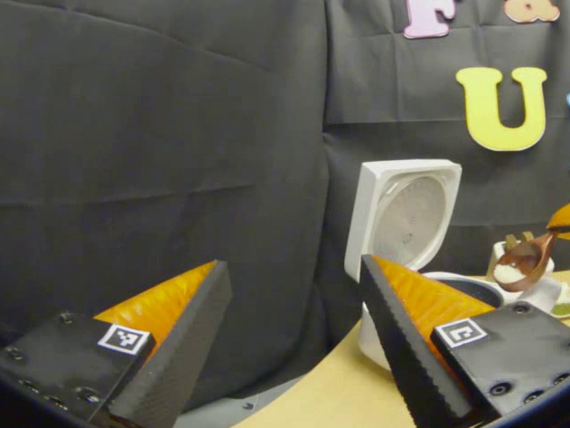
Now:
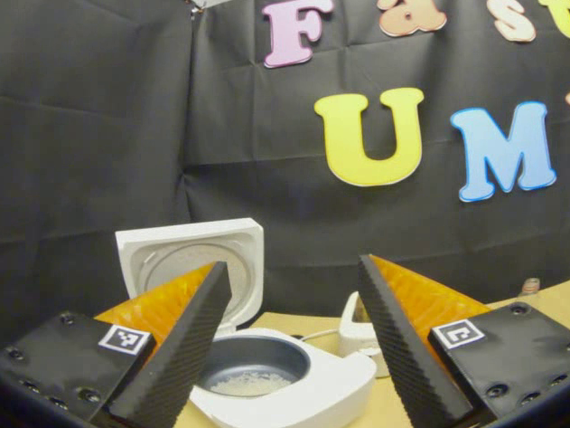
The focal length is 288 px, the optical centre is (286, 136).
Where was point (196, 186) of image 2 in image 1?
[334, 144]
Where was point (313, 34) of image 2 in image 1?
[447, 12]
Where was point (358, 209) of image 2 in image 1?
[489, 172]
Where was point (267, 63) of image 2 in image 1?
[407, 34]
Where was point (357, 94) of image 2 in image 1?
[492, 68]
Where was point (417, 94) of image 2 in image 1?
[542, 74]
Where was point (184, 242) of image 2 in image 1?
[418, 173]
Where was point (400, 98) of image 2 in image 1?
[528, 75]
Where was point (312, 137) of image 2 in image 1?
[453, 103]
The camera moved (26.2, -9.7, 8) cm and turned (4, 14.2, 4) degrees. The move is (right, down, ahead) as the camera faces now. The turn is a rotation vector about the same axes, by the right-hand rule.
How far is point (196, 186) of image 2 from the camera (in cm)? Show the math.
Same point in image 1: (334, 144)
Lens distortion: too large to triangulate
Depth by eye ≈ 103.1 cm
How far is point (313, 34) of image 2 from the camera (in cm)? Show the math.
Same point in image 1: (447, 12)
Lens distortion: too large to triangulate
Depth by eye ≈ 101.9 cm
